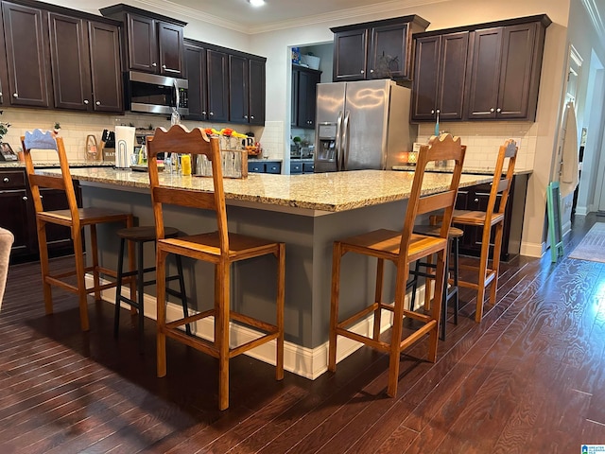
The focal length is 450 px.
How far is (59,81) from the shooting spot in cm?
430

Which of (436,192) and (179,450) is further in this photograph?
(436,192)

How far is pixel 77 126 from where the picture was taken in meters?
4.75

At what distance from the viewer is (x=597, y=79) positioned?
7031 mm

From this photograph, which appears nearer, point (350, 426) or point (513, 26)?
point (350, 426)

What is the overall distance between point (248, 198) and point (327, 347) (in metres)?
0.87

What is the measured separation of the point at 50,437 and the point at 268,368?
37.0 inches

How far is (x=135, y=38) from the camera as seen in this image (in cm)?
473

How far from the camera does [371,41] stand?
501cm

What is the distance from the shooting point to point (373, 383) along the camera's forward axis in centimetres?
206

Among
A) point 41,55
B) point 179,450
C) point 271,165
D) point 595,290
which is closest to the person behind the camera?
point 179,450

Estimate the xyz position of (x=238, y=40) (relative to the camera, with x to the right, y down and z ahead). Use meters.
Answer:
(-0.92, -2.69, 6.41)

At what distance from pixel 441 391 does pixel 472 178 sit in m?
1.59

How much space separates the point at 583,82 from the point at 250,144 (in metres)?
4.46

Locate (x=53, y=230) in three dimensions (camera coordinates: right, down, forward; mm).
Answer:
(-2302, 31, 4117)

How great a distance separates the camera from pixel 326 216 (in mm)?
2029

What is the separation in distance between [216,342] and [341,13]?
193 inches

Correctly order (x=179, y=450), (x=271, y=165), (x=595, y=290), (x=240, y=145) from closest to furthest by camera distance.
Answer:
(x=179, y=450)
(x=240, y=145)
(x=595, y=290)
(x=271, y=165)

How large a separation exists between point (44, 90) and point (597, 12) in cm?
602

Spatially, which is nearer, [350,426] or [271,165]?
[350,426]

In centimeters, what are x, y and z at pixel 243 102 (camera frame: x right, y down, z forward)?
(-82, -173, 621)

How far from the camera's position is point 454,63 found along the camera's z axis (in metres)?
4.65

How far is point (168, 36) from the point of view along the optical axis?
5.02 m
